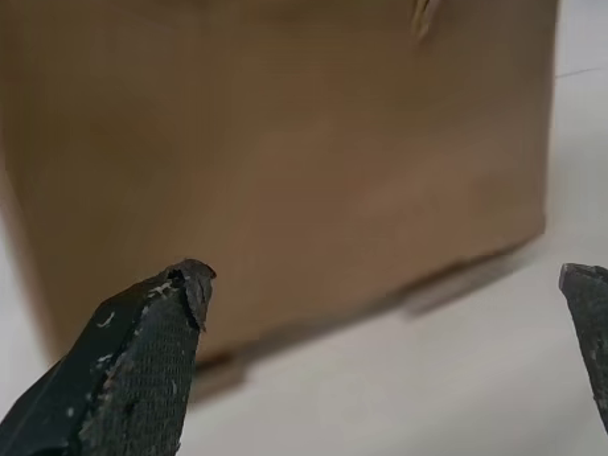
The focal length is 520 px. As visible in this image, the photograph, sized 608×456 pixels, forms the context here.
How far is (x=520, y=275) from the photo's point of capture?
25.2cm

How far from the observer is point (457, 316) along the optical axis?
0.234 meters

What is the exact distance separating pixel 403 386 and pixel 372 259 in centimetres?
5.4

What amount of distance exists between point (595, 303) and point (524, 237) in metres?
0.180

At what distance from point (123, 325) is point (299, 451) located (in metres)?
0.135

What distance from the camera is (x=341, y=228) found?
0.675 feet

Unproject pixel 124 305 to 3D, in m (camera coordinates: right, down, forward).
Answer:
(-0.026, 0.012, 0.078)

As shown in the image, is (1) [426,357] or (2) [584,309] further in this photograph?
(1) [426,357]

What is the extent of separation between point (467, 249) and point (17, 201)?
0.183 m

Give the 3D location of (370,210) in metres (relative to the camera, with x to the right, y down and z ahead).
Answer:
(0.027, -0.007, 0.207)

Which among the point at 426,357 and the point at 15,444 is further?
the point at 426,357

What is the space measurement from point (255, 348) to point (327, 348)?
0.030 m

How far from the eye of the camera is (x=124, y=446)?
67 mm

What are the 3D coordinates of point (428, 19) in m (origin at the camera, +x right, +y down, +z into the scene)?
(0.043, -0.071, 0.176)

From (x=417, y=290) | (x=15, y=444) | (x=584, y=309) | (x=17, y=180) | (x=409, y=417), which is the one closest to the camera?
(x=15, y=444)

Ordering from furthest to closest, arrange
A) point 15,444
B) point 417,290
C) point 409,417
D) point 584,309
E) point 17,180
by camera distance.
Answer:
point 417,290
point 409,417
point 17,180
point 584,309
point 15,444

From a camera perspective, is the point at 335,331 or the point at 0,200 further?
the point at 335,331

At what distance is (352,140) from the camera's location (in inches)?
7.26

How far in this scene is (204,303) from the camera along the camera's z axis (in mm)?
104

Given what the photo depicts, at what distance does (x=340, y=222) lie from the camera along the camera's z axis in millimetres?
204

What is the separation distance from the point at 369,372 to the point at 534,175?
0.121m

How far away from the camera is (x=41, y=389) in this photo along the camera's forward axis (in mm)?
65

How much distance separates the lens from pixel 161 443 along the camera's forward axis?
79 millimetres
